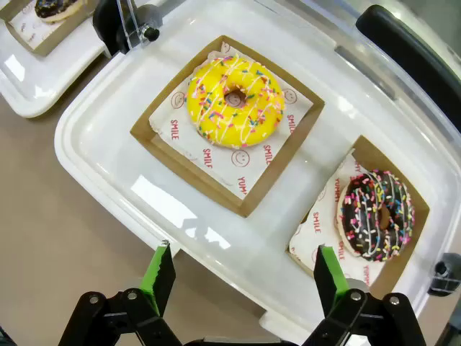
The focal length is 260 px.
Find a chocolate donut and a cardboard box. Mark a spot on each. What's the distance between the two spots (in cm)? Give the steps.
Chocolate donut: pixel (375, 191), depth ≈ 22.6 cm
Cardboard box: pixel (141, 131), depth ≈ 23.2 cm
Difference in the image plane ≈ 23.0 cm
Depth difference = 23.2 − 22.6 = 0.6 cm
Total distance = √(difference in the image plane² + depth difference²) = √(23.0² + 0.6²) = 23.0 cm
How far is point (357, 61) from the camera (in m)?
0.279
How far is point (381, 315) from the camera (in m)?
0.079
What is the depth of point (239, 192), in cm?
24.9
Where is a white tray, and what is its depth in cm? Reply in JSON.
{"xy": [157, 205], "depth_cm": 23.8}
